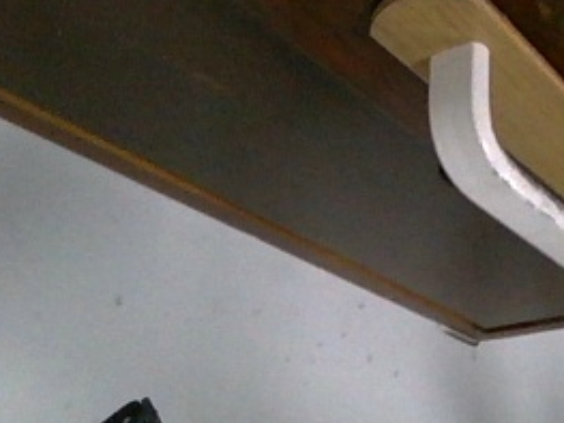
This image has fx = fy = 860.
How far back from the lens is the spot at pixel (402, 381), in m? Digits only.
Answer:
0.407
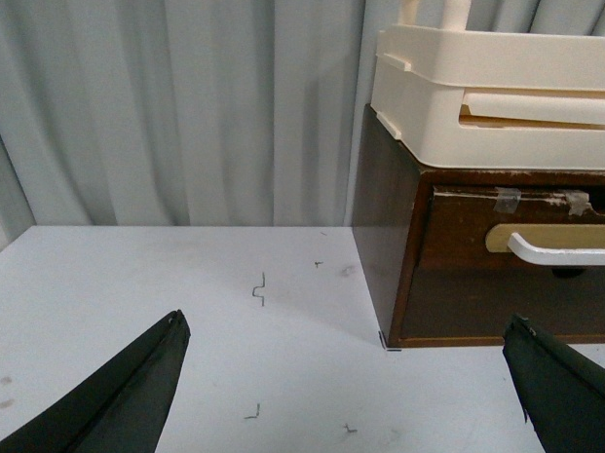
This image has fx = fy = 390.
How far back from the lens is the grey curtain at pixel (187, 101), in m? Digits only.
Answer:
0.561
